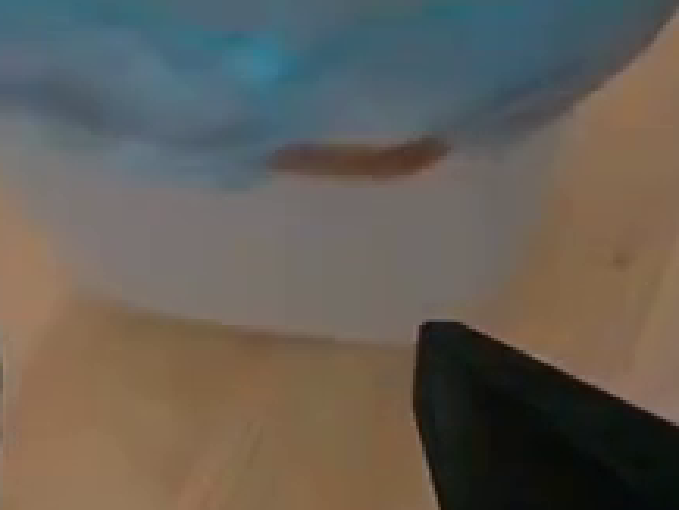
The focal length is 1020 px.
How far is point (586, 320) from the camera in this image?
0.423 metres

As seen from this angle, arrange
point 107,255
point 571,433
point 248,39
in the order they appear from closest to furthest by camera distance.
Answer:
1. point 571,433
2. point 248,39
3. point 107,255

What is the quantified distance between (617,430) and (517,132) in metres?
0.134

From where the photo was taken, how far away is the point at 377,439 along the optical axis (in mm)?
406

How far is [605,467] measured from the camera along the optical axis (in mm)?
80

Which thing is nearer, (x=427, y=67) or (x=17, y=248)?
(x=427, y=67)

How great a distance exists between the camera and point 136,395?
418mm

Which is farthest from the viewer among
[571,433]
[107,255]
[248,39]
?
[107,255]

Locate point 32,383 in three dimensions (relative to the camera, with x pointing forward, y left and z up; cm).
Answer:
(42.1, 13.1, -5.5)

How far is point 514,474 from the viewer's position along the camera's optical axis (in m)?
0.092

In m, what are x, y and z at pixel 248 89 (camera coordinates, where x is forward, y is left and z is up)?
(0.190, 0.017, 0.031)

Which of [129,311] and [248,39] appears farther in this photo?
[129,311]

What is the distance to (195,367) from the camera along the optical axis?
1.382ft

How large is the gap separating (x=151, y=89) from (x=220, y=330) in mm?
244

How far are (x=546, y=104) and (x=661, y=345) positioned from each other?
23.1 cm

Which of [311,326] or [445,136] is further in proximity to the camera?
[311,326]

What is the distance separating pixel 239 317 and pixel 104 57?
232 mm

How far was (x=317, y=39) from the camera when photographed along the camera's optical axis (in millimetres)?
182

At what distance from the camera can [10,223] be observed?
45.4 centimetres

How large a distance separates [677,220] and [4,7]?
322 millimetres

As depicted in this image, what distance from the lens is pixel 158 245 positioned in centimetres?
35.0

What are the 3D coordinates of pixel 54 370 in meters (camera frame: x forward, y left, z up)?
(0.423, 0.121, -0.050)

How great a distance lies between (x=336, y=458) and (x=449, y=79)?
0.781ft
